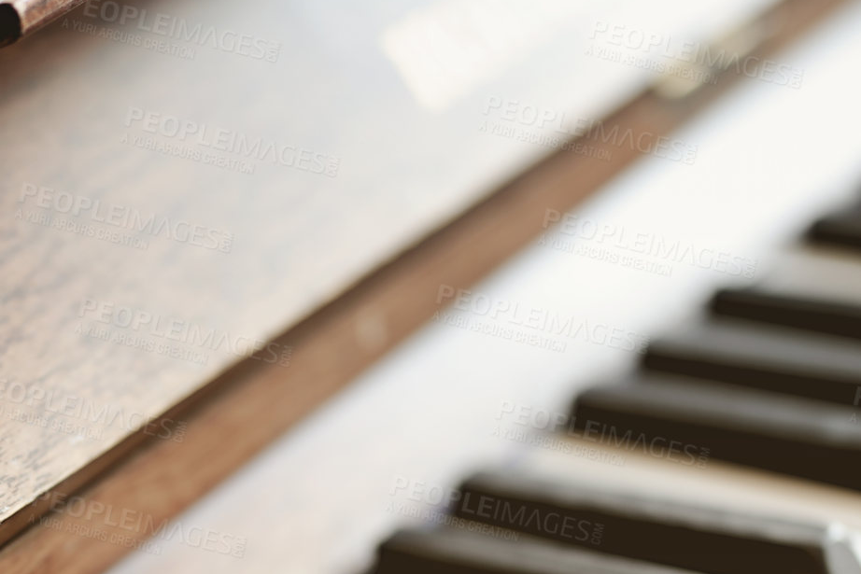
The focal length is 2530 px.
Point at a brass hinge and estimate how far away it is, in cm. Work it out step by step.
Location: (712, 63)
Edge pixels: (655, 92), (769, 28)
Apparent size = √((769 - 655)² + (92 - 28)²) = 131 px
Real size ≈ 3.3 cm
Distance = focal length · real size / apparent size = 2530 · 3.3 / 131 = 63.7 cm
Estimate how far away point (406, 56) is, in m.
0.569
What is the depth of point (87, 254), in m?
0.505
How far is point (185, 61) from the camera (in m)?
0.532
